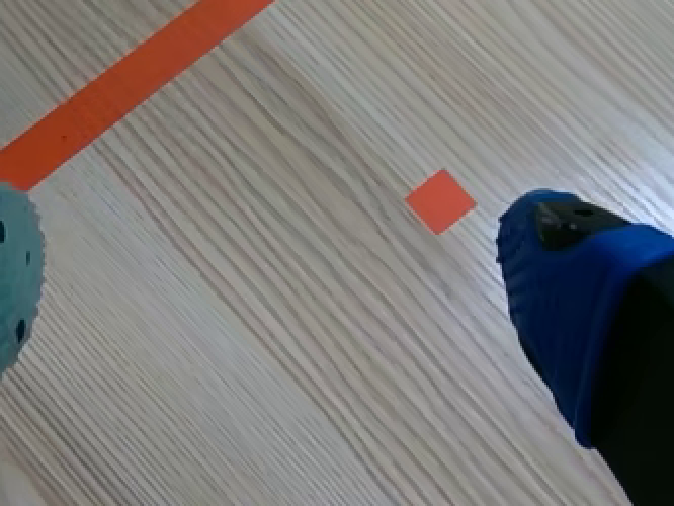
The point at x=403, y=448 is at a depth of 0.285 m.
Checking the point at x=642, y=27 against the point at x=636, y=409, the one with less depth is the point at x=636, y=409.
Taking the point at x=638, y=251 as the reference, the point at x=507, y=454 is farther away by 0.189 m.
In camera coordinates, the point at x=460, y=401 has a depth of 0.289 m.
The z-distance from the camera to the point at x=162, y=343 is 0.291 m.
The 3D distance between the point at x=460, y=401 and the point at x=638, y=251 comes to 0.200 m.
